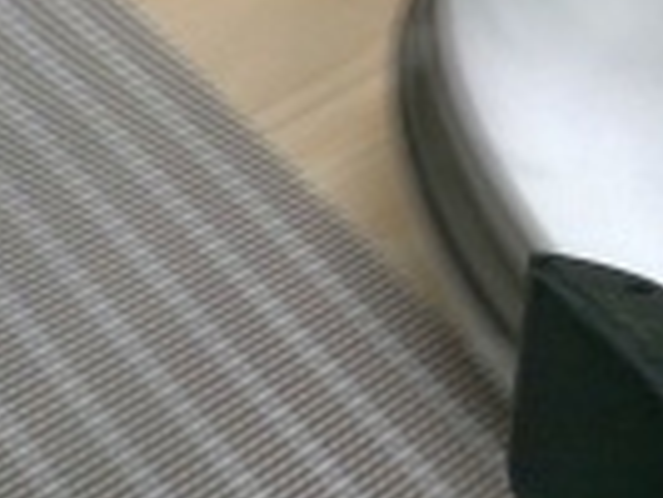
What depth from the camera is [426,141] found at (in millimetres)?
180

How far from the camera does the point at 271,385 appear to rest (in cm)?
18.3

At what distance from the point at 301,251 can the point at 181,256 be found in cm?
2.3

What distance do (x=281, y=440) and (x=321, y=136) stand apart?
69 mm

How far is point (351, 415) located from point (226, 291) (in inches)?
1.21

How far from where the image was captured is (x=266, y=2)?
241 mm

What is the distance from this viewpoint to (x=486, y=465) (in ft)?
0.61

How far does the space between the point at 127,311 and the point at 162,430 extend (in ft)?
0.08

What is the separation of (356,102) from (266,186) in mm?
33

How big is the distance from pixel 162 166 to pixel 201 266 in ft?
0.08

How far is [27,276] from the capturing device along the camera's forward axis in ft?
0.60

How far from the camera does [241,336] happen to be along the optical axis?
187 mm

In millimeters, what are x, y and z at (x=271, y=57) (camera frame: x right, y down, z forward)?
(-13, -41, 231)

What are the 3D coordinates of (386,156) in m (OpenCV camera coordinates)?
(0.010, -0.018, 0.223)

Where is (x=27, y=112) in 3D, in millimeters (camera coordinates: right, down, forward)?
(-59, -27, 204)

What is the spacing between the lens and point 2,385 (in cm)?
16.9

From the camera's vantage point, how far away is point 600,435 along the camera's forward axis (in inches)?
3.57

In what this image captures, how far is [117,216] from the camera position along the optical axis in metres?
0.20
